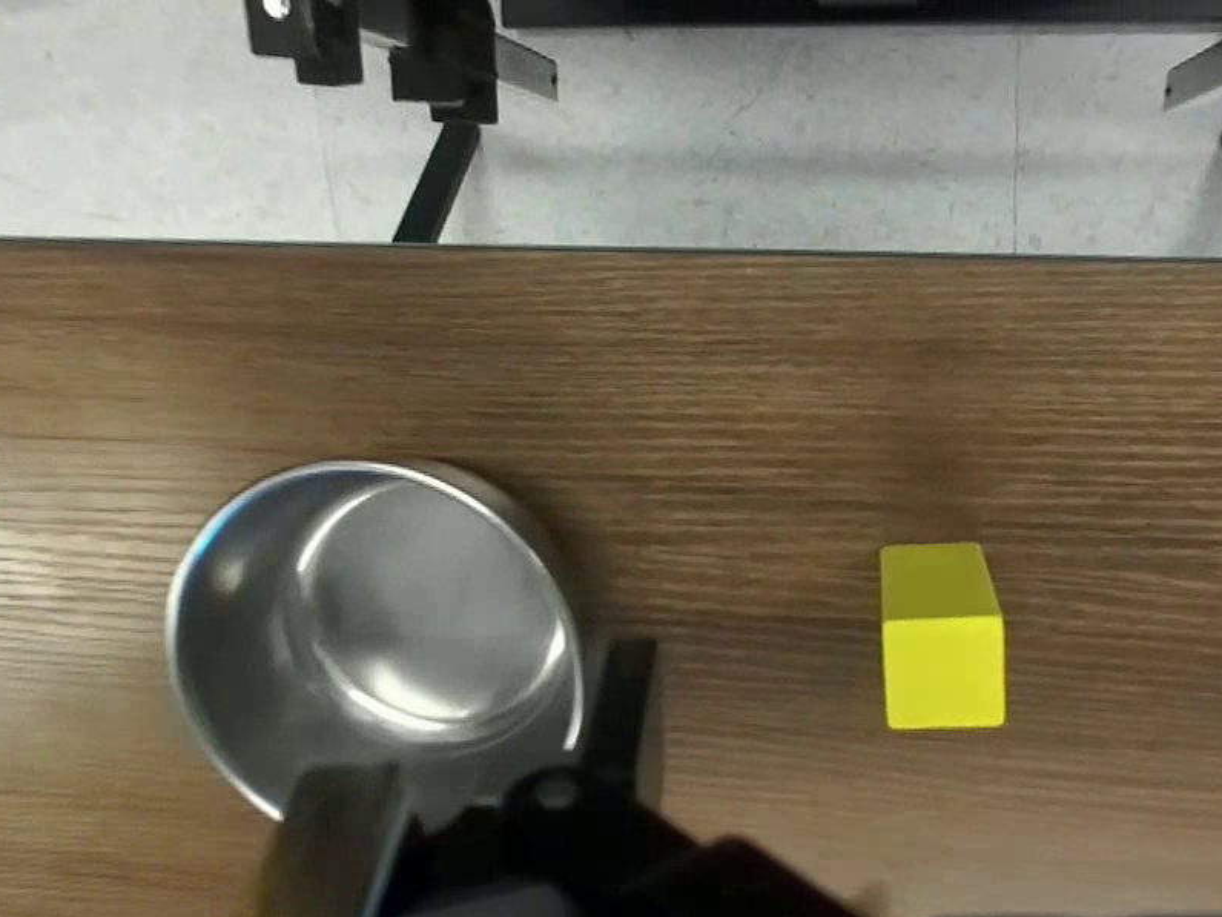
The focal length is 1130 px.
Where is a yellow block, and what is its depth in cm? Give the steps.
Pixel: (935, 589)
Opposite edges: (881, 639), (1003, 633)
Apparent span = √((1003 − 881)² + (639 − 633)²) = 122 px
True span ≈ 2.9 cm
Depth = focal length × true span ÷ apparent span = 1130 × 2.9 ÷ 122 = 26.9 cm
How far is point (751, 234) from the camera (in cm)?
96.0
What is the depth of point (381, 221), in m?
1.039
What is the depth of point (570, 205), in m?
0.976
